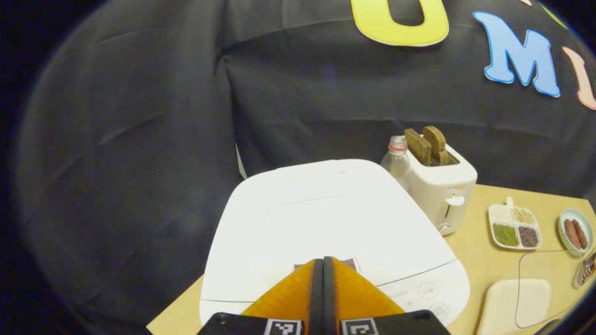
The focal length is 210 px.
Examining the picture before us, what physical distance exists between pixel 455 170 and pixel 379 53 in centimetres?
48.5

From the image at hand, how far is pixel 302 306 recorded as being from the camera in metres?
0.079

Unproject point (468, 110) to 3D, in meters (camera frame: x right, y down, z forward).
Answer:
(0.558, -0.227, 0.485)

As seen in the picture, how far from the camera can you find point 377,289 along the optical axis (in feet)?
0.290

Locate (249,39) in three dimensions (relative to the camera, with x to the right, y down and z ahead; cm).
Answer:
(-21.8, -58.9, 67.2)

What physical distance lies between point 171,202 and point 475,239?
0.962m

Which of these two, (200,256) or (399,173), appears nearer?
(399,173)

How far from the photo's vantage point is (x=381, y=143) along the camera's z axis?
2.299ft

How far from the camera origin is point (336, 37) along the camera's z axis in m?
0.562

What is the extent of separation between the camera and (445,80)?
1.577 ft

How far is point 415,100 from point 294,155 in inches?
21.39

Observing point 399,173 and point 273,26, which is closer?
point 399,173

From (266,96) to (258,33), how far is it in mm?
318

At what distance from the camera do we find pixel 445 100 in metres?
0.513

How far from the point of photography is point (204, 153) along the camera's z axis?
29.89 inches

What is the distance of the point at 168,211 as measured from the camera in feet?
2.140

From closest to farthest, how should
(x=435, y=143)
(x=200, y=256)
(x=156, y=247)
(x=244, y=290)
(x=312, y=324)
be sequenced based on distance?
(x=312, y=324) < (x=244, y=290) < (x=435, y=143) < (x=156, y=247) < (x=200, y=256)
